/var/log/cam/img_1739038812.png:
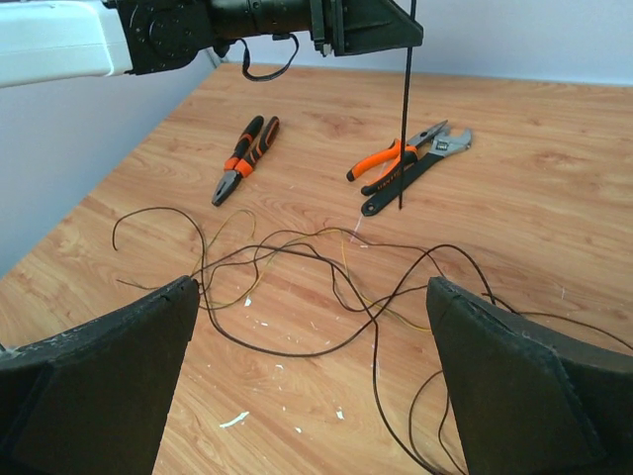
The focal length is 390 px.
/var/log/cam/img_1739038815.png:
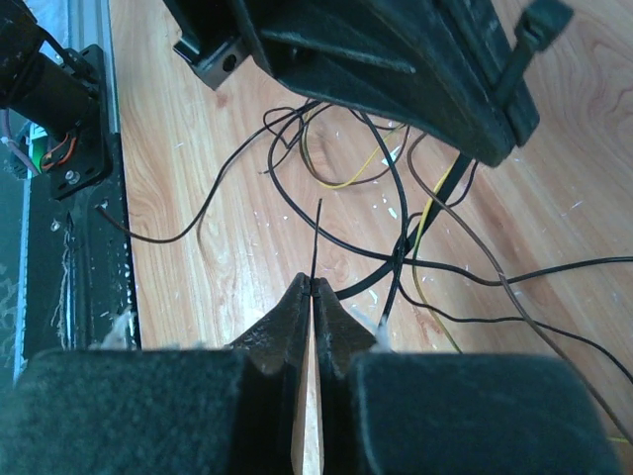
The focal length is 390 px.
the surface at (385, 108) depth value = 0.121 meters
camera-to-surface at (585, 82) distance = 0.241 meters
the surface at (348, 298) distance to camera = 0.248 meters
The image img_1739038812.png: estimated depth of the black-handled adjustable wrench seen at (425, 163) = 0.516 meters
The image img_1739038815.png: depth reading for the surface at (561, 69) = 0.249 meters
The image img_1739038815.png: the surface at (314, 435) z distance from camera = 0.227 meters
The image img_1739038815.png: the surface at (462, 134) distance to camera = 0.109 meters
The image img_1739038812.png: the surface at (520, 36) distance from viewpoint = 0.544 meters
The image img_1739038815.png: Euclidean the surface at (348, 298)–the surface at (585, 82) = 0.203 meters
